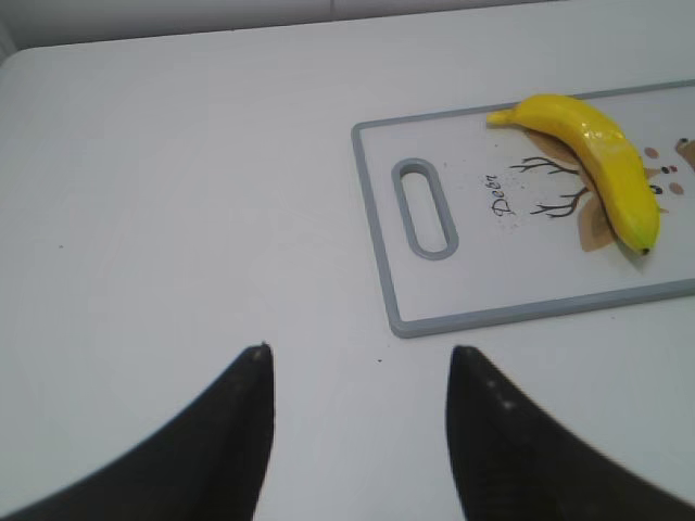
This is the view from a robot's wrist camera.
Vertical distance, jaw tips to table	24 cm
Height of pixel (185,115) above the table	0 cm
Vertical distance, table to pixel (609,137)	4 cm
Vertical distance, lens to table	36 cm
